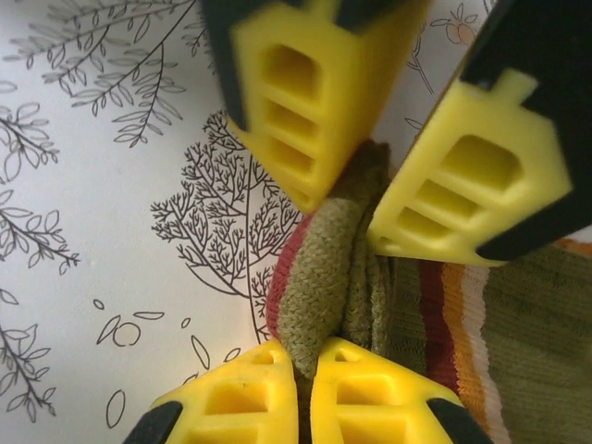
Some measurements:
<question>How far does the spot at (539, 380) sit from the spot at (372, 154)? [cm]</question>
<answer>The 3D distance between the spot at (372, 154) and the spot at (539, 380) comes to 10.6 cm.</answer>
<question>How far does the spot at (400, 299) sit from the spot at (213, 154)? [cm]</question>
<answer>The 3D distance between the spot at (213, 154) and the spot at (400, 299) comes to 7.2 cm.</answer>
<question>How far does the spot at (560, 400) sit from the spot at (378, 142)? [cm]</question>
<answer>The 3D distance between the spot at (378, 142) and the spot at (560, 400) comes to 11.5 cm.</answer>
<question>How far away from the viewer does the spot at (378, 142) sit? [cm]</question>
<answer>In this image, the depth of the spot at (378, 142) is roughly 12.9 cm.</answer>
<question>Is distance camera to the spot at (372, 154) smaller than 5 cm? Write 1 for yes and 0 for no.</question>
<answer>0</answer>
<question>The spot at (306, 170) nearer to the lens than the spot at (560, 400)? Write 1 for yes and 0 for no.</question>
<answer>1</answer>
